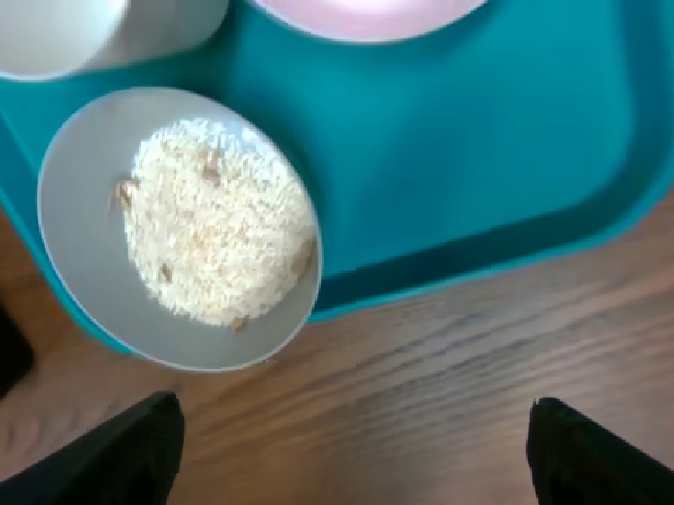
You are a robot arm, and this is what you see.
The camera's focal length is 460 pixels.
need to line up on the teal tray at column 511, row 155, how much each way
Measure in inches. right: 2.6 and up: 1.0
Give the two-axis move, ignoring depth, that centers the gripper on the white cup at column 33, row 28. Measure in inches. left: 3.5 and up: 2.9
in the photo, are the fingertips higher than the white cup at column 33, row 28 no
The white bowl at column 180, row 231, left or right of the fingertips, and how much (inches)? left: 3.2
